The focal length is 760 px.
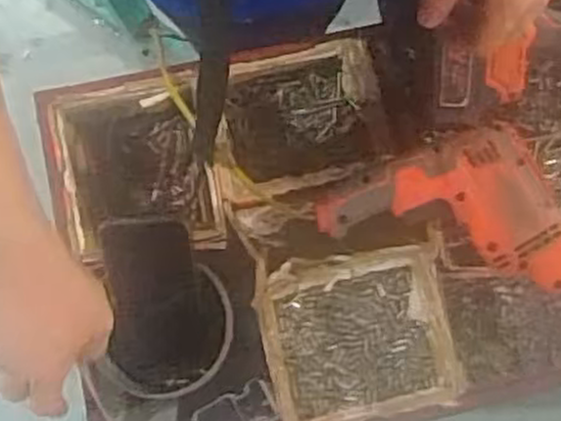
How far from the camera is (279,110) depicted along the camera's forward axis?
2.353 ft

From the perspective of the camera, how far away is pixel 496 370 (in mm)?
688

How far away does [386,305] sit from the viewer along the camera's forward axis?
682 mm

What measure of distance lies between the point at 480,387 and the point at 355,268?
165mm

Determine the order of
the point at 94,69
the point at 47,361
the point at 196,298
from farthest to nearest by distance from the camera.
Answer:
the point at 94,69, the point at 196,298, the point at 47,361

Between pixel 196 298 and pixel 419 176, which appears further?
pixel 196 298

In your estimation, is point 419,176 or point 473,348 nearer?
point 419,176

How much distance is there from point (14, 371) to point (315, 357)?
0.252 meters

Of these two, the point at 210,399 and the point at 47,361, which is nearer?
the point at 47,361

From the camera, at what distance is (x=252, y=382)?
66.9cm

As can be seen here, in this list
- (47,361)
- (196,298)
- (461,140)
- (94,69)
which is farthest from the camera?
(94,69)

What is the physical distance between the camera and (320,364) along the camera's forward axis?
68.1cm

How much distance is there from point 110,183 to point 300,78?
0.201m

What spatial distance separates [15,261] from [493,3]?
345mm

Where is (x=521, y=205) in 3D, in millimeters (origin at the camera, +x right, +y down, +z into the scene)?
(194, -4, 596)

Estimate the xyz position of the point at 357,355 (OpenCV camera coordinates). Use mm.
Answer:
(70, 130, 680)

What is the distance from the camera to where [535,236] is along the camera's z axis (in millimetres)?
594

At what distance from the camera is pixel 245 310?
685 mm

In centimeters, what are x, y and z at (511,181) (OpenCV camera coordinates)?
(18.8, -2.3, 60.0)

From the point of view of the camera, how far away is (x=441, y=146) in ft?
2.056

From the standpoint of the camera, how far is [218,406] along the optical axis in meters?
0.667

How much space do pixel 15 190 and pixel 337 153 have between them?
0.316m

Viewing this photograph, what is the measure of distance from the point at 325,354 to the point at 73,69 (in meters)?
0.973
